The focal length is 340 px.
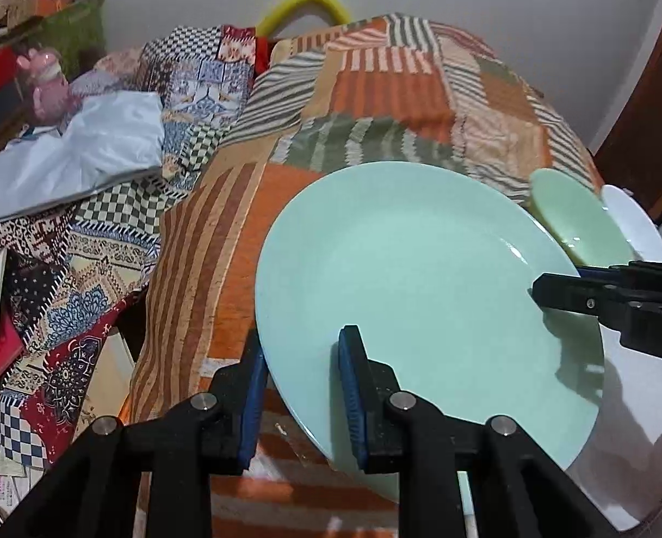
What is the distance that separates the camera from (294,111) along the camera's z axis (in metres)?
0.390

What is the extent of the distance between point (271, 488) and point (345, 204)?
5.74 inches

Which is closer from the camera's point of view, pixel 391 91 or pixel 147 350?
pixel 147 350

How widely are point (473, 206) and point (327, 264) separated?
103 mm

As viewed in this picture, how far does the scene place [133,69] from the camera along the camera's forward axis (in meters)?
0.673

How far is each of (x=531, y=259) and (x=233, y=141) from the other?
1.223 feet

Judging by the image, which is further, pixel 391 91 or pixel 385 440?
pixel 391 91

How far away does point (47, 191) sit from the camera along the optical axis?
1.241 feet

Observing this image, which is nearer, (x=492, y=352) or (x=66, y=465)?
(x=66, y=465)

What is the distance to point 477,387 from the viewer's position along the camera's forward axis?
0.129 meters

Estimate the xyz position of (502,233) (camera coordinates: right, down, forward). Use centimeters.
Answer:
(10.5, -2.1, 18.4)

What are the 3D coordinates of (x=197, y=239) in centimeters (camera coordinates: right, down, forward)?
(-10.1, -2.2, 23.8)

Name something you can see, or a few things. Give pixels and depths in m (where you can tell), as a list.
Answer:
- mint-green plate [421,283]: 0.156 m
- white plate [633,425]
- green bowl [574,218]: 0.294 m
- patchwork bedspread [389,87]: 0.409 m
- small white dish [633,223]

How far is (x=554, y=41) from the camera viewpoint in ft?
3.976

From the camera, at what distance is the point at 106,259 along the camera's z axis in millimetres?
404

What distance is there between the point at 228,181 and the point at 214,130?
1.253ft

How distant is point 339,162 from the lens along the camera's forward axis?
0.303 meters

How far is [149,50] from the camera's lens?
0.678m
